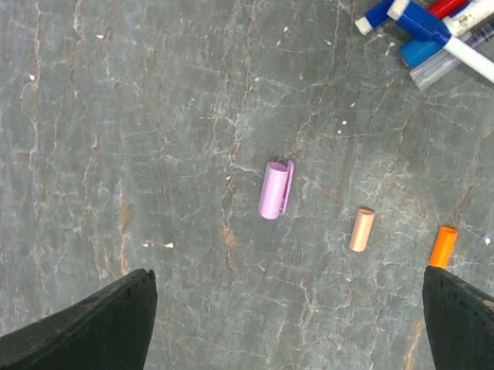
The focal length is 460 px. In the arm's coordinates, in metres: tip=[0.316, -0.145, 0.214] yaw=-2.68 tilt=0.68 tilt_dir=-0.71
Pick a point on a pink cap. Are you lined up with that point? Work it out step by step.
Pink cap: at (278, 174)
Where the gripper would land if lowered straight down: (373, 175)
Gap right in the image ≈ -0.065 m
Gap up in the image ≈ 0.001 m
Image right, in the arm's axes = (cos(yaw), sin(yaw)) = (cos(-2.68), sin(-2.68)) = (-0.895, -0.445)
Image up, in the arm's axes = (-sin(yaw), cos(yaw)) = (0.445, -0.895)
Move = gap right * image right + gap up * image up = -0.065 * (-0.895, -0.445) + 0.001 * (0.445, -0.895) = (0.059, 0.028) m
New position = tip + move = (0.316, -0.145) + (0.059, 0.028) = (0.375, -0.117) m
Length of the move = sqrt(0.059^2 + 0.028^2) = 0.065 m
Lined up (within 0.02 m)? 0.065 >= 0.02, so no
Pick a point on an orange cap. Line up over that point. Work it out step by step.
Orange cap: at (443, 244)
Where the gripper would land if lowered straight down: (373, 175)
Gap right in the image ≈ 0.052 m
Gap up in the image ≈ -0.046 m
Image right, in the arm's axes = (cos(yaw), sin(yaw)) = (cos(-2.68), sin(-2.68)) = (-0.895, -0.445)
Image up, in the arm's axes = (-sin(yaw), cos(yaw)) = (0.445, -0.895)
Move = gap right * image right + gap up * image up = 0.052 * (-0.895, -0.445) + (-0.046) * (0.445, -0.895) = (-0.067, 0.018) m
New position = tip + move = (0.316, -0.145) + (-0.067, 0.018) = (0.249, -0.127) m
Length of the move = sqrt((-0.067)^2 + 0.018^2) = 0.069 m
Lined up before the move (within 0.02 m)? 0.069 >= 0.02, so no
